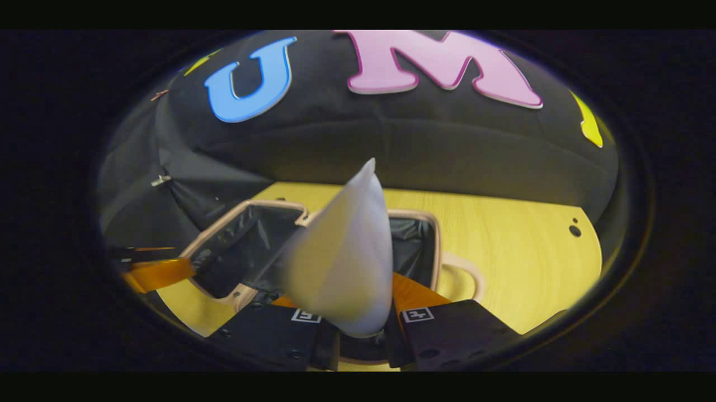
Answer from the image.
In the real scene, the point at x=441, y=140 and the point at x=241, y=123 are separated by 54.2 centimeters, point to point.
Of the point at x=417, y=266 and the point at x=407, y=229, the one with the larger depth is the point at x=407, y=229.
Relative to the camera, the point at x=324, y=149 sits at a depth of 37.9 centimeters.
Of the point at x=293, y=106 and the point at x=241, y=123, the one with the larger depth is the point at x=241, y=123.
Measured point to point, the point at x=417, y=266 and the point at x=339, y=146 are 32.1 centimeters apart.
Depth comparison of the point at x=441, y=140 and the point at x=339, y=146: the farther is the point at x=339, y=146.
